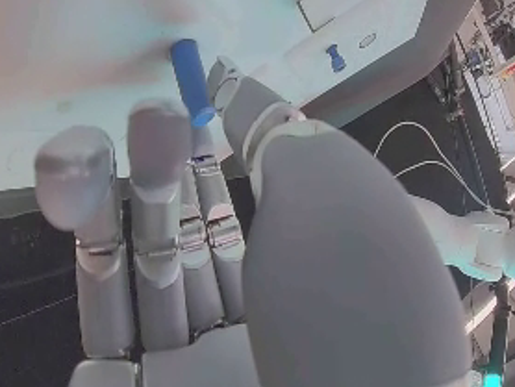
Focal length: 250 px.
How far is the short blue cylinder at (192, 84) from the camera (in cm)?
13.1
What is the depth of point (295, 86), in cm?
27.7
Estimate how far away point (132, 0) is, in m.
0.099
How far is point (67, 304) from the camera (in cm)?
52.0
